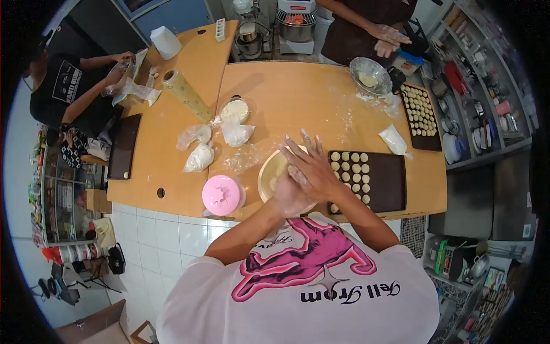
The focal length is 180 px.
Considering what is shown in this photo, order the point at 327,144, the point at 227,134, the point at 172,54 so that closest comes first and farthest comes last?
the point at 227,134, the point at 327,144, the point at 172,54

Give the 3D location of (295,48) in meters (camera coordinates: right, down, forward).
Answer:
(0.195, -1.206, 1.382)

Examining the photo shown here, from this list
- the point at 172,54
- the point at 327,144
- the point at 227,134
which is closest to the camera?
the point at 227,134

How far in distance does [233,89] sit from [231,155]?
0.314m

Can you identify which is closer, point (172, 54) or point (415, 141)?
point (415, 141)

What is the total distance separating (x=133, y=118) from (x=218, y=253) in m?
0.895

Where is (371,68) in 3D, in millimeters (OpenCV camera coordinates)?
(476, -517, 657)

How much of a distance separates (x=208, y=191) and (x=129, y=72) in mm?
773

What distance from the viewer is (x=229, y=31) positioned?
30.71 inches

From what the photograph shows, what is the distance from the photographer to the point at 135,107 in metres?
0.722

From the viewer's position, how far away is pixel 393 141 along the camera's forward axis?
60.4 cm

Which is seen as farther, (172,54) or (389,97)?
(172,54)

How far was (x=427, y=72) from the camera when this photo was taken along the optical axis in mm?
1165

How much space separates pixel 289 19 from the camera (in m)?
1.045

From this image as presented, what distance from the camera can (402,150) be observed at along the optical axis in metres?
0.601

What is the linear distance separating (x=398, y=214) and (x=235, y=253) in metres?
0.661

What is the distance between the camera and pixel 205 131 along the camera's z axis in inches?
25.84

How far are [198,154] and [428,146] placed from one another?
1038mm

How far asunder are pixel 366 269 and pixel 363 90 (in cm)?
75.7

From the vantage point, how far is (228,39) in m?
0.771

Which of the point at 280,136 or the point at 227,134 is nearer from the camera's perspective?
the point at 227,134

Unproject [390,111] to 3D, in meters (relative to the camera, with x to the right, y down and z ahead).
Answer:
(0.537, -0.289, 0.655)

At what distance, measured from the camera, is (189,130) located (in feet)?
2.193
